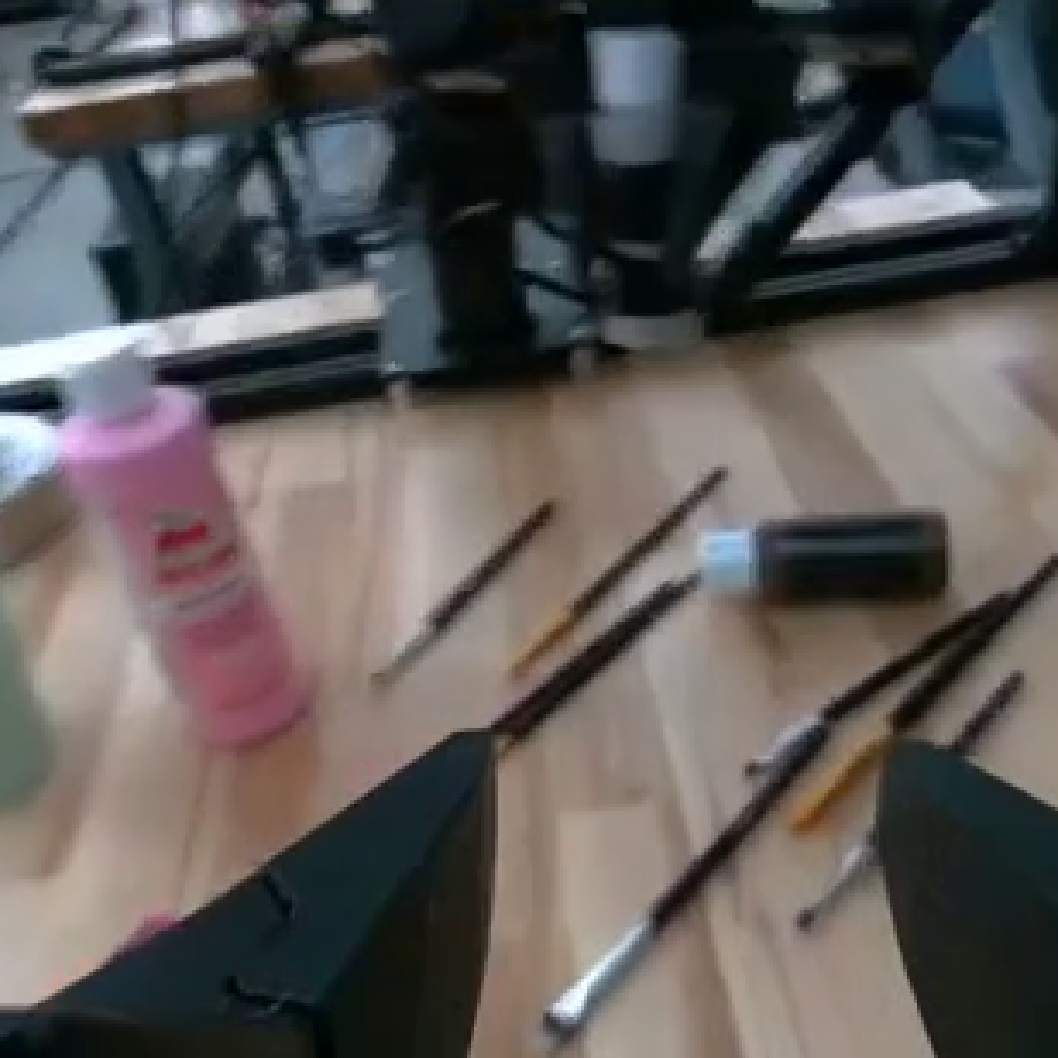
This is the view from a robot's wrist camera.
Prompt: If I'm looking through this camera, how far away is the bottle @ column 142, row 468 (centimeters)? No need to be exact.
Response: about 37 cm

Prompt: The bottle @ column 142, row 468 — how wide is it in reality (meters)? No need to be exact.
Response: about 0.04 m

